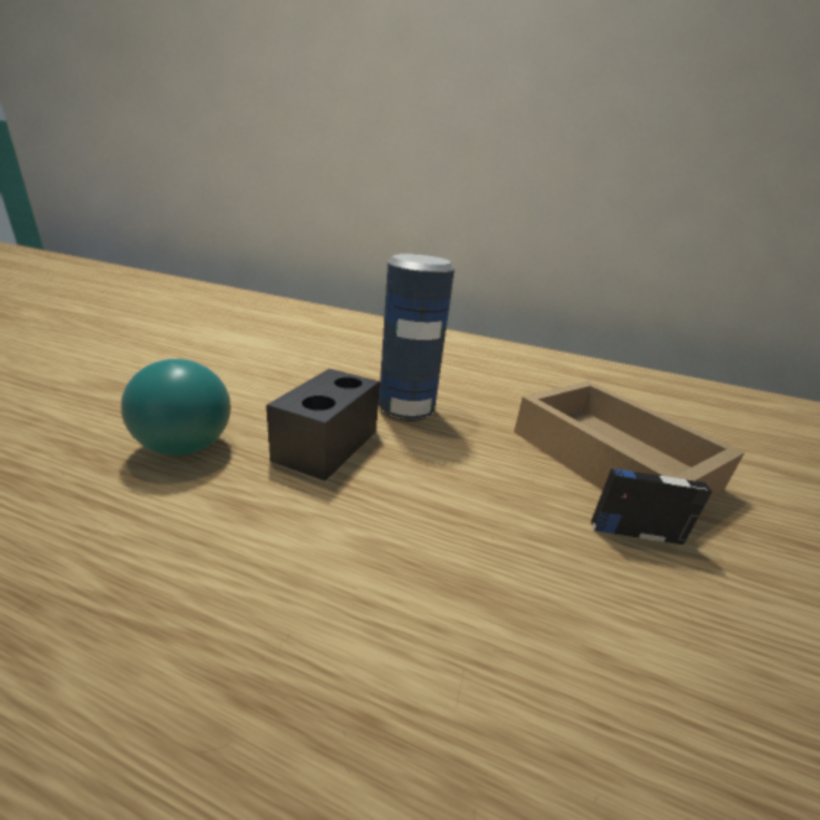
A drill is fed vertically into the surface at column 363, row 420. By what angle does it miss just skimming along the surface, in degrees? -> 0
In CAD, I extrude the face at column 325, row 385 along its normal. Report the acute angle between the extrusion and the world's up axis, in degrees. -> 1
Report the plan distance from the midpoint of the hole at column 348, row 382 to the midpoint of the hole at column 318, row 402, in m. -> 0.040
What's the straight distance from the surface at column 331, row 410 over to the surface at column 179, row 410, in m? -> 0.093
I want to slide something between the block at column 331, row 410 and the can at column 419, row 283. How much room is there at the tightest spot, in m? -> 0.023
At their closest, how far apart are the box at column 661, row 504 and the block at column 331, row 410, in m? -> 0.172
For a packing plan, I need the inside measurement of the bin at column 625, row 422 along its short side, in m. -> 0.073
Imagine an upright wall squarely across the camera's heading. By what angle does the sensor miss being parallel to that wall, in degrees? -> 28
